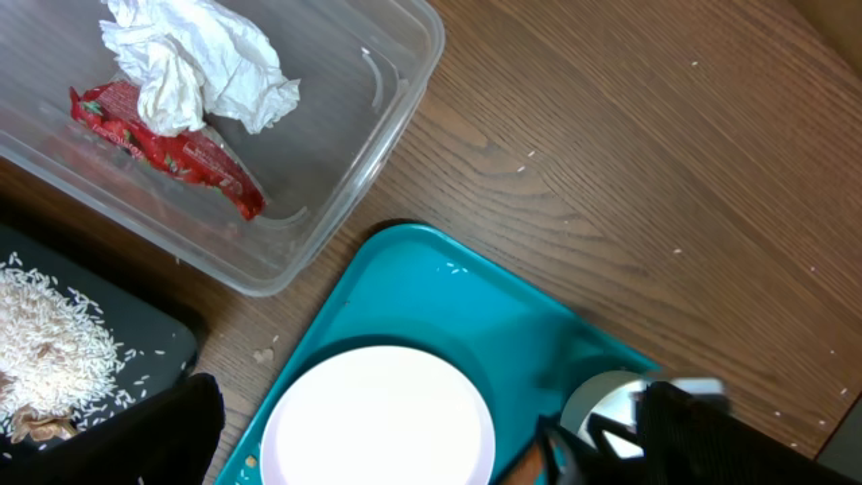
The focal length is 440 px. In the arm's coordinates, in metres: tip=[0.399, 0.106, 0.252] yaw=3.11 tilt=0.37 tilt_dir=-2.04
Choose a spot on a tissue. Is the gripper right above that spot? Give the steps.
Tissue: at (195, 54)
Spot straight below the gripper: (377, 248)
Gap right in the picture: about -0.115 m
Gap up in the picture: about 0.127 m
Picture right, in the arm's axes = (cos(yaw), sin(yaw)) = (cos(3.11), sin(3.11)) = (-1.000, 0.032)
Picture up, in the arm's axes = (-sin(yaw), cos(yaw)) = (-0.032, -1.000)
Move = gap right * picture right + gap up * picture up = -0.115 * (-1.000, 0.032) + 0.127 * (-0.032, -1.000) = (0.111, -0.131) m
New position = tip + move = (0.399, 0.106) + (0.111, -0.131) = (0.510, -0.025) m
Distance to move = sqrt(0.111^2 + (-0.131)^2) = 0.172 m
Lined up (within 0.02 m)? 0.172 >= 0.02, so no
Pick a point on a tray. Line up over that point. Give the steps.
Tray: at (423, 297)
Spot straight below the gripper: (377, 248)
Gap right in the picture: about 0.037 m
Gap up in the picture: about -0.041 m
Picture right, in the arm's axes = (cos(yaw), sin(yaw)) = (cos(3.11), sin(3.11)) = (-1.000, 0.032)
Picture up, in the arm's axes = (-sin(yaw), cos(yaw)) = (-0.032, -1.000)
Move = gap right * picture right + gap up * picture up = 0.037 * (-1.000, 0.032) + (-0.041) * (-0.032, -1.000) = (-0.036, 0.042) m
New position = tip + move = (0.399, 0.106) + (-0.036, 0.042) = (0.363, 0.148) m
Distance to move = sqrt((-0.036)^2 + 0.042^2) = 0.055 m
Lined up already (within 0.02 m)? 0.055 >= 0.02, so no
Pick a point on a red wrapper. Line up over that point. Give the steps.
Red wrapper: at (186, 155)
Spot straight below the gripper: (377, 248)
Gap right in the picture: about -0.127 m
Gap up in the picture: about 0.066 m
Picture right, in the arm's axes = (cos(yaw), sin(yaw)) = (cos(3.11), sin(3.11)) = (-1.000, 0.032)
Picture up, in the arm's axes = (-sin(yaw), cos(yaw)) = (-0.032, -1.000)
Move = gap right * picture right + gap up * picture up = -0.127 * (-1.000, 0.032) + 0.066 * (-0.032, -1.000) = (0.125, -0.070) m
New position = tip + move = (0.399, 0.106) + (0.125, -0.070) = (0.524, 0.036) m
Distance to move = sqrt(0.125^2 + (-0.070)^2) = 0.143 m
Lined up already (within 0.02 m)? 0.143 >= 0.02, so no
